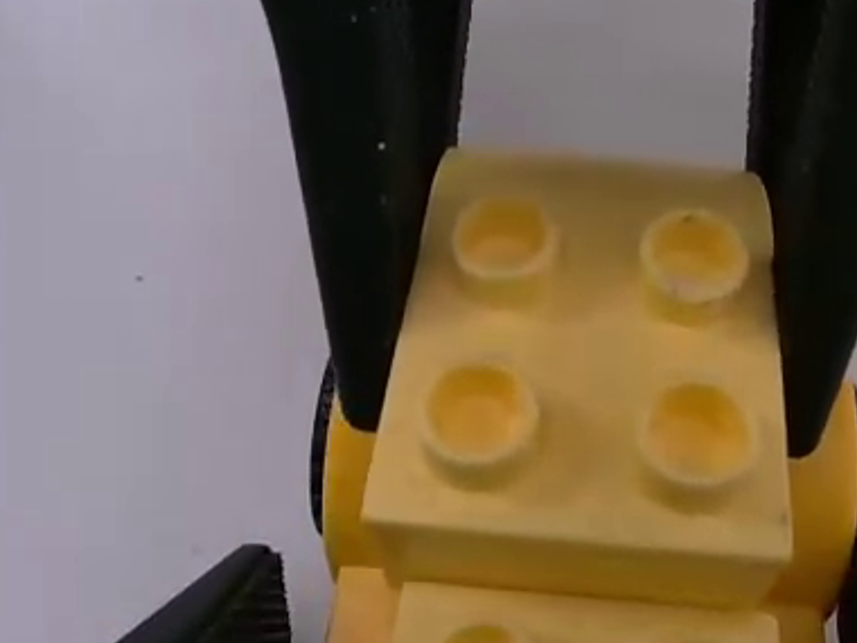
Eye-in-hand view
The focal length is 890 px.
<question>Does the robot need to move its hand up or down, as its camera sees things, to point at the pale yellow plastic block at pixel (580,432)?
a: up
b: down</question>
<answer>a</answer>
